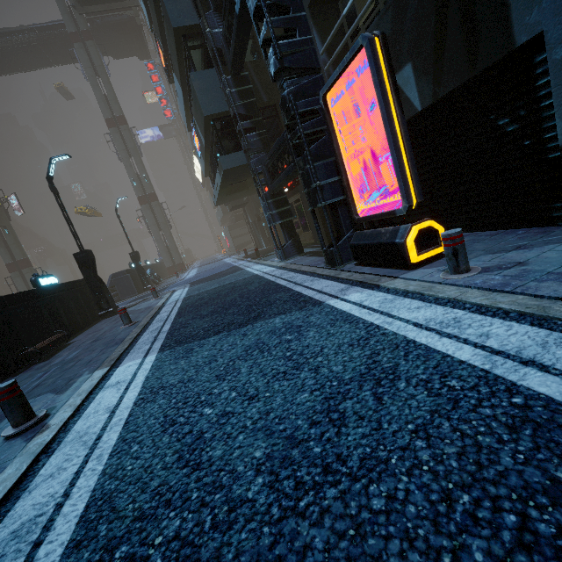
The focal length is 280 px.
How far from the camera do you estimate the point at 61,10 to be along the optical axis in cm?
3006

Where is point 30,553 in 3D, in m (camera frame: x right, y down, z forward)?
(-1.48, 1.61, 1.66)

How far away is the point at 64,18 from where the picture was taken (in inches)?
1188

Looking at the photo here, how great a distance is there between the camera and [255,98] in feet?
32.2

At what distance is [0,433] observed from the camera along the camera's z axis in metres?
3.61

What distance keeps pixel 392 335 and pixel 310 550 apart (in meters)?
1.90

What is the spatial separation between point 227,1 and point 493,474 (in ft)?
35.0

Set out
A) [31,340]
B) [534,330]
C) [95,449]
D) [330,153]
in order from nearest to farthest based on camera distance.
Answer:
[534,330] → [95,449] → [330,153] → [31,340]

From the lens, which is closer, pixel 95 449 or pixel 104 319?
pixel 95 449

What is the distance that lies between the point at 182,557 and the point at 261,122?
11056mm

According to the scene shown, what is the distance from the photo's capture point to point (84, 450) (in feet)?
8.42

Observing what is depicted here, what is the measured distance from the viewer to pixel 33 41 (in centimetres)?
3116

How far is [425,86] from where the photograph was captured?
5156 millimetres

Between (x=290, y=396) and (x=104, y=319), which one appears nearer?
(x=290, y=396)

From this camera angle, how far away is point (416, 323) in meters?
2.80

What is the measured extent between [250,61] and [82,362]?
37.9 ft

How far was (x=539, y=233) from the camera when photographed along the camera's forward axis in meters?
4.08

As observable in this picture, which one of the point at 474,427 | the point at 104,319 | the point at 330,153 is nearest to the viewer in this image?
the point at 474,427

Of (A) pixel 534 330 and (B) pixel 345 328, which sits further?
(B) pixel 345 328

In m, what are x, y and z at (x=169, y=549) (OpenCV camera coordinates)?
(-0.56, 1.35, 1.41)

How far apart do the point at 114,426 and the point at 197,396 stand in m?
0.86

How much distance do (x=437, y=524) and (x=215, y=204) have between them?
62.8 feet

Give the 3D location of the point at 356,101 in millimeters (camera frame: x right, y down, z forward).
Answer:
(1872, -4478, 7008)
